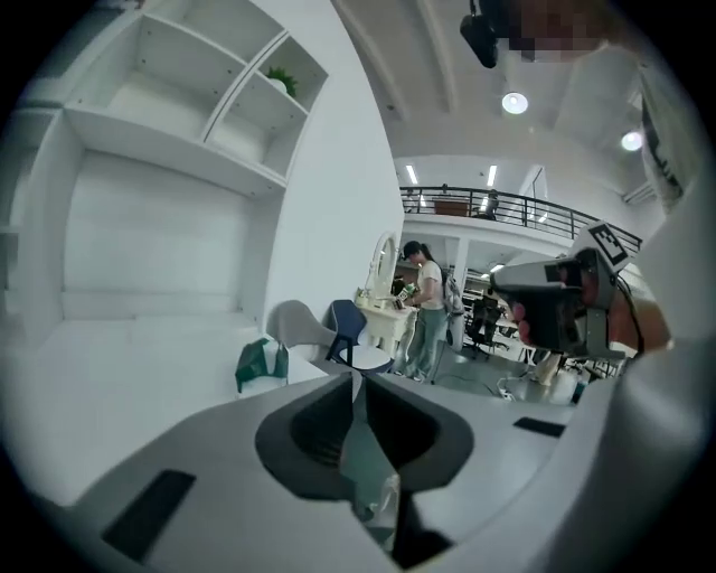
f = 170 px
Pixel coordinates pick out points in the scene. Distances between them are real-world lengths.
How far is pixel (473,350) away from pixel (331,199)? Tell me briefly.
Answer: As the crow flies, pixel (473,350) to pixel (331,199) is 366.9 cm.
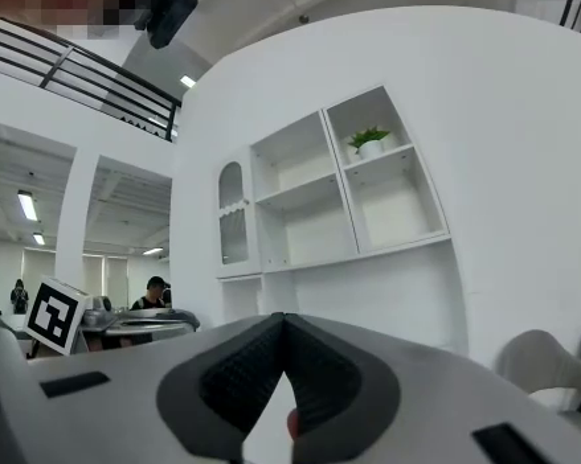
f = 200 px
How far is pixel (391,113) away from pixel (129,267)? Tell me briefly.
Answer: As the crow flies, pixel (391,113) to pixel (129,267) is 768.3 cm.
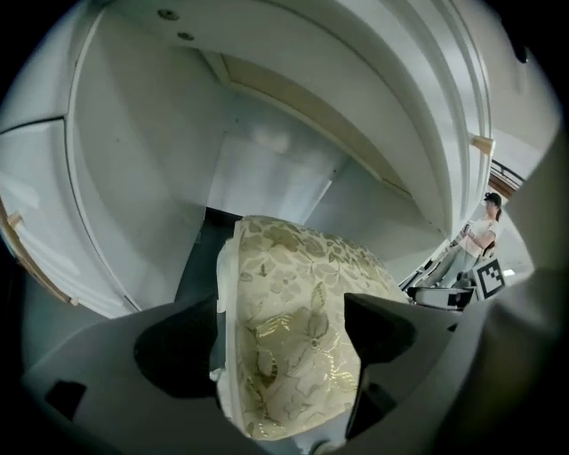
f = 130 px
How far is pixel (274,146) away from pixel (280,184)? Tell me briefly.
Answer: As the crow flies, pixel (274,146) to pixel (280,184) is 19.3 cm.
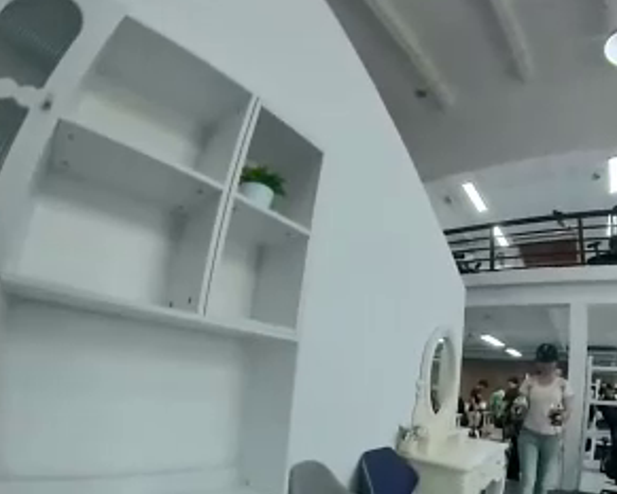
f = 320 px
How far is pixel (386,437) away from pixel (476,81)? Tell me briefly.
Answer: As the crow flies, pixel (386,437) to pixel (476,81) is 578.1 cm.
